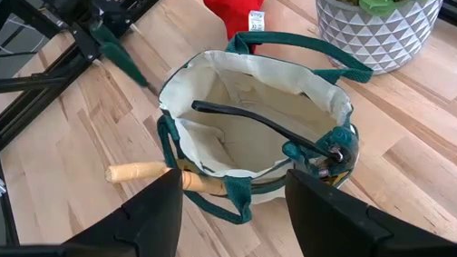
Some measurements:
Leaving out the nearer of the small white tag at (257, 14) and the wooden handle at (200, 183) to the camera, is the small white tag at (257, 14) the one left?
yes

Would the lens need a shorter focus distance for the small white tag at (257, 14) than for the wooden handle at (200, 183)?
no

